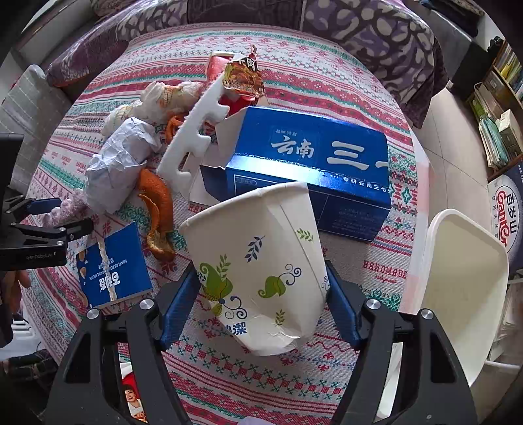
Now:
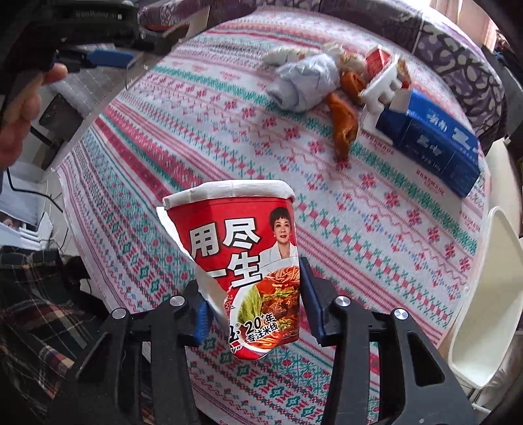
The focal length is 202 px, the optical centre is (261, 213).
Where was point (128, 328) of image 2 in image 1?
on the gripper
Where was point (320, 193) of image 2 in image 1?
hidden
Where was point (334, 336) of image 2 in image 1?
on the gripper
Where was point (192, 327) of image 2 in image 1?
on the gripper
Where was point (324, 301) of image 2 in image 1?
on the gripper
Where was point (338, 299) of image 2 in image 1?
on the gripper
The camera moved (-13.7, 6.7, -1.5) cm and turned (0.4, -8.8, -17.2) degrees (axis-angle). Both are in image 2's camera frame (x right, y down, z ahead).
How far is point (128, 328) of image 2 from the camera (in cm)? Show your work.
Same point in image 1: it moves with the camera, so can't triangulate
Depth ≈ 5.6 cm
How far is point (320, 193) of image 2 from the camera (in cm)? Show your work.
Same point in image 1: hidden, so can't triangulate
Depth ≈ 16.5 cm
